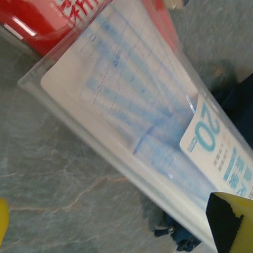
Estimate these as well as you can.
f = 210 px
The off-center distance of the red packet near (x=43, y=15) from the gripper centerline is 0.03 m to the left.
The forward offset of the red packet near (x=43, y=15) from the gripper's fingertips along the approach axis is 0.04 m.
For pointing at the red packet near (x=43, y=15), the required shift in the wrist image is up.
